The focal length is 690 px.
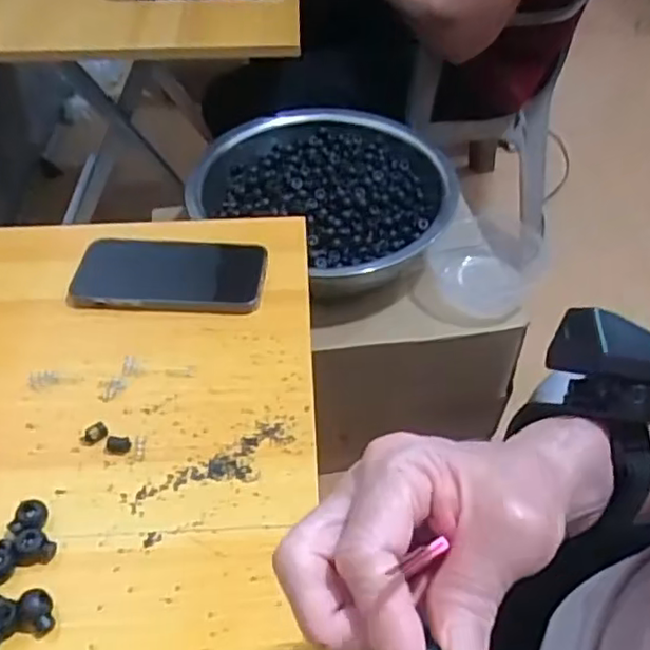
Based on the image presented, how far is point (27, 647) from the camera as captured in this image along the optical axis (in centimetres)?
35.8

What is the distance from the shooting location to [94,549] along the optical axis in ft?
1.29

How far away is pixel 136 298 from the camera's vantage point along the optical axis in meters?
0.53

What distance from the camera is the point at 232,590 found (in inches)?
14.94

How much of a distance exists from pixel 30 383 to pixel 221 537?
183 millimetres

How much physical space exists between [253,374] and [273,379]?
1.6 centimetres

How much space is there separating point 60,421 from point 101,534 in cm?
9.4

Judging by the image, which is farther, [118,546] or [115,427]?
[115,427]

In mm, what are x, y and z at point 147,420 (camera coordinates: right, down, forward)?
(-119, 64, 459)

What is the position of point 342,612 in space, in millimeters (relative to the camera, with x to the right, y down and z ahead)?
(5, 90, 215)

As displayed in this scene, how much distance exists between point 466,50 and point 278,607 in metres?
0.75

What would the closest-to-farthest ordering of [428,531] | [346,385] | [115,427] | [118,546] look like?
[428,531] < [118,546] < [115,427] < [346,385]

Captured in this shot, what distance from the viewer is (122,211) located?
4.733 feet

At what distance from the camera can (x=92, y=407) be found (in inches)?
18.26

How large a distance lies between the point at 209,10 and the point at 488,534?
2.972 feet

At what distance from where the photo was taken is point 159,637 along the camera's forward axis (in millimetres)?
361

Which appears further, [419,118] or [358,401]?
[419,118]

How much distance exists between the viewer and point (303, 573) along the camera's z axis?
221 millimetres

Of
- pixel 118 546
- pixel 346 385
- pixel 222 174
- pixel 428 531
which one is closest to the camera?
pixel 428 531

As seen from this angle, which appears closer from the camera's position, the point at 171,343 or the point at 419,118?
the point at 171,343

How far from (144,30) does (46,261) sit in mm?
558

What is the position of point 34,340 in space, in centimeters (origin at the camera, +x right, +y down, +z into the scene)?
(-21.6, 1.1, 51.1)

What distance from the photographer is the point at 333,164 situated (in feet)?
2.91
